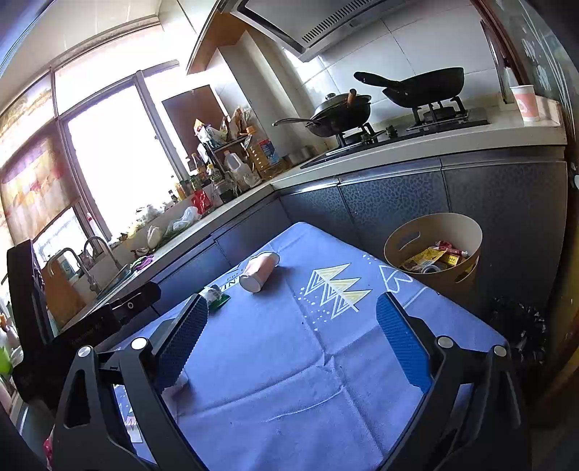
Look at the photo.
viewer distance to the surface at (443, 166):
44.2 cm
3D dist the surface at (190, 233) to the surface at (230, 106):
102.0 cm
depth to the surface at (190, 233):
93.9 cm
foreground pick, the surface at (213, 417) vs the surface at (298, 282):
the surface at (213, 417)
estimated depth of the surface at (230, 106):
136.8 cm
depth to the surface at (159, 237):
113.0 cm
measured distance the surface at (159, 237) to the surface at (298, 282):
105.3 cm
